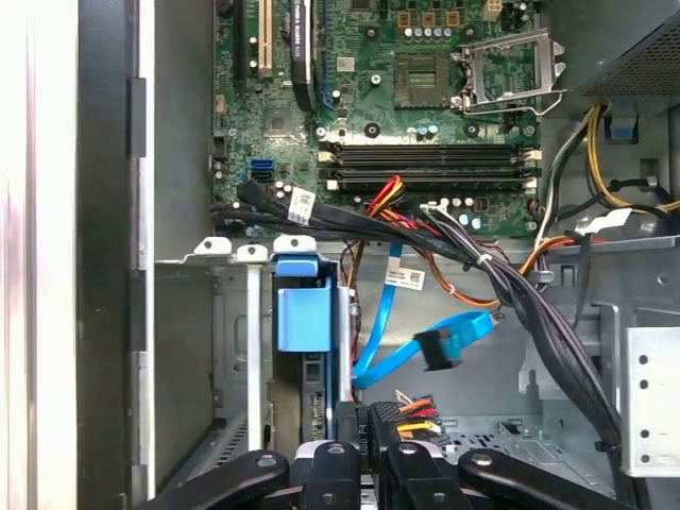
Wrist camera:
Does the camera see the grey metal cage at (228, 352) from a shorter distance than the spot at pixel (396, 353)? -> No
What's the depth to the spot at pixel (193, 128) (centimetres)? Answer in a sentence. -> The spot at pixel (193, 128) appears at a camera distance of 27.2 centimetres.
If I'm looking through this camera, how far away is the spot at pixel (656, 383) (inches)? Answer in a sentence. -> The spot at pixel (656, 383) is at a depth of 6.6 inches.
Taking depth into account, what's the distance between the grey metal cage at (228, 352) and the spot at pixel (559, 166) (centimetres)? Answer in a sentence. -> The estimated distance from the spot at pixel (559, 166) to the grey metal cage at (228, 352) is 28.6 centimetres.
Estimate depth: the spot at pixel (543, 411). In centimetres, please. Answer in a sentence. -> The spot at pixel (543, 411) lies at roughly 31.4 centimetres from the camera.
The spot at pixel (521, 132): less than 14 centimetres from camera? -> No
